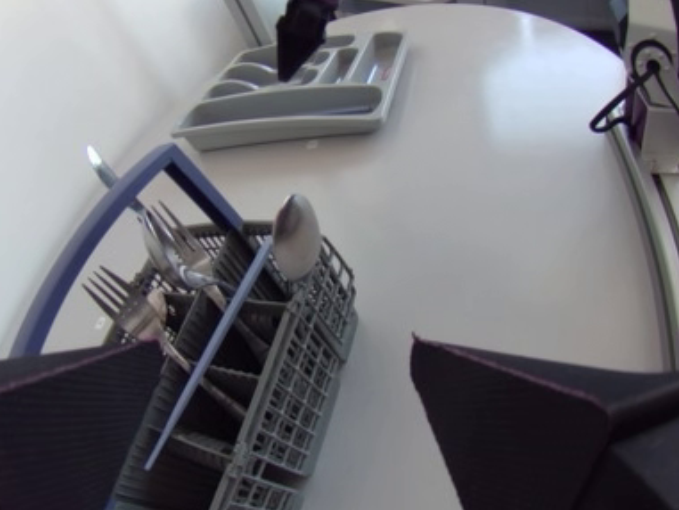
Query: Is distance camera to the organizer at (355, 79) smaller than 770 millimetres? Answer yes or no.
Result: Yes
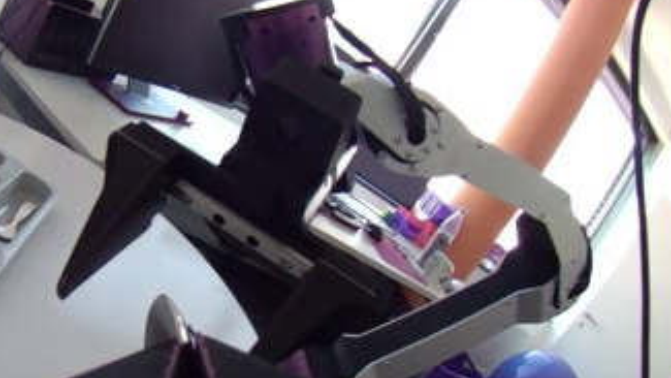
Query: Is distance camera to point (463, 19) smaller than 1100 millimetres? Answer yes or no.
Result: No
